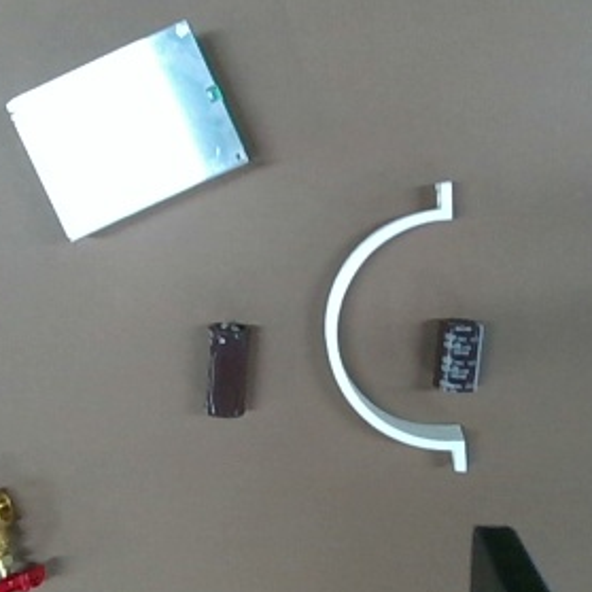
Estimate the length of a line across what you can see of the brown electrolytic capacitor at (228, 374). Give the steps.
Real size ≈ 6.6 cm
Opposite edges: (227, 417), (230, 323)
Size in the image = √((230 − 227)² + (417 − 323)²) = 94 px
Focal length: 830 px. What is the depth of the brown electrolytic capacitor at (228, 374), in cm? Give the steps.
Distance from the camera = focal length × real size / size in the image = 830 × 6.6 / 94 = 58.3 cm
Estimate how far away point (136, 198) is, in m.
0.538
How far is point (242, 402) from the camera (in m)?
0.573
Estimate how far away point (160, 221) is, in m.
0.577
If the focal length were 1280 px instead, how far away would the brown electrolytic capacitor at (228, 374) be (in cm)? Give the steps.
Distance from the camera = focal length × real size / size in the image = 1280 × 6.6 / 94 = 89.9 cm
